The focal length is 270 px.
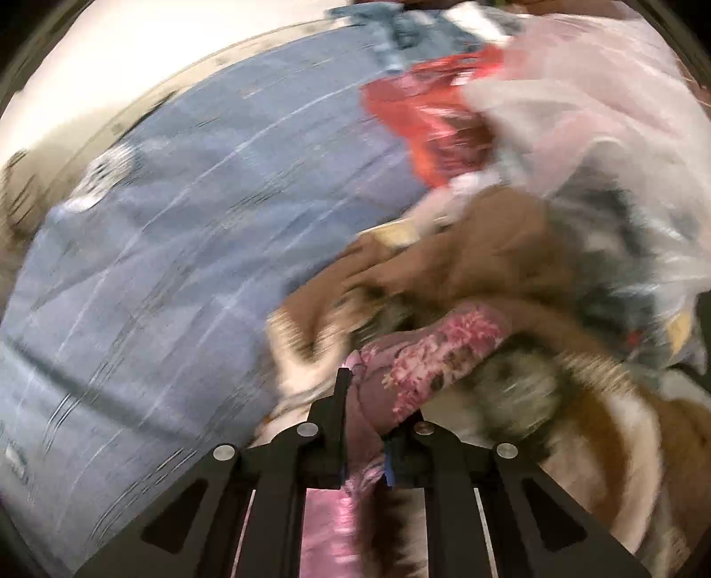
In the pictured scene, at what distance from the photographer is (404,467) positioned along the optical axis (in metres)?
0.07

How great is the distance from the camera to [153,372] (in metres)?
0.24

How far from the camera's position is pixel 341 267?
231 millimetres

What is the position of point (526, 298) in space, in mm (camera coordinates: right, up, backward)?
(77, 2, -109)

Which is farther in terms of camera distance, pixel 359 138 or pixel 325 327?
pixel 359 138

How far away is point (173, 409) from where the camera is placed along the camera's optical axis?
240mm

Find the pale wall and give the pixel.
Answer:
(133, 57)

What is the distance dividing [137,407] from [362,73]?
0.59 m

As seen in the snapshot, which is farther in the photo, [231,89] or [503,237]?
[231,89]

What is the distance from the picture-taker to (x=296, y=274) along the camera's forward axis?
31.0 cm

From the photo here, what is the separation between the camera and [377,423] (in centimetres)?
7.8

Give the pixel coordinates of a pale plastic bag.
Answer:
(590,111)

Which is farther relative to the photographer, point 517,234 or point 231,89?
point 231,89

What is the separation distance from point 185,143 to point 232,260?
0.591ft

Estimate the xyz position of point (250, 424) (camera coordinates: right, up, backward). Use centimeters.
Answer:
(-13.0, -14.5, -28.6)

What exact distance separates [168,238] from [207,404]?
7.79 inches

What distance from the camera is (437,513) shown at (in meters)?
0.04

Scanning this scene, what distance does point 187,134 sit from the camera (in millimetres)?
258

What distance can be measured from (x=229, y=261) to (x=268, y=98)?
9.72 inches
